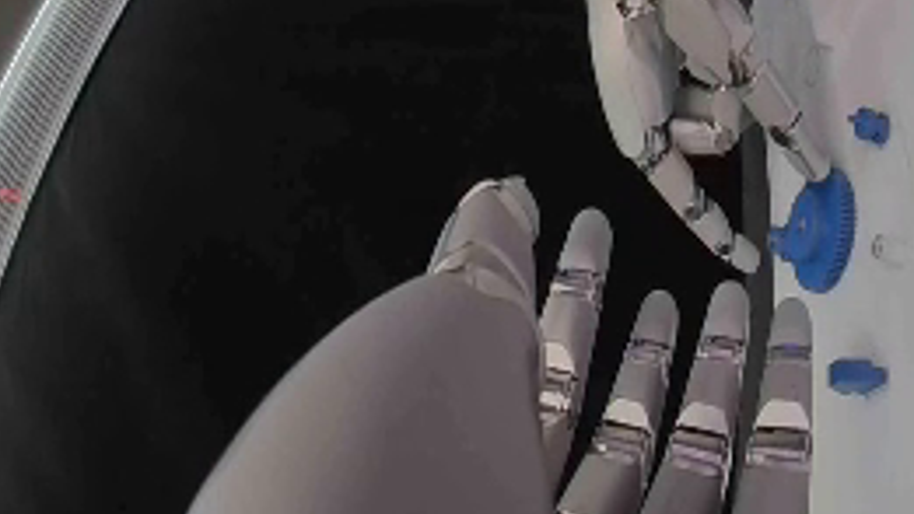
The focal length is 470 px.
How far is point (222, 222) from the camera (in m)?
0.795
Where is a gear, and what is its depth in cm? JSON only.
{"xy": [824, 236], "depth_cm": 22.1}
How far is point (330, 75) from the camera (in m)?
0.818
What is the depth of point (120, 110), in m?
1.014
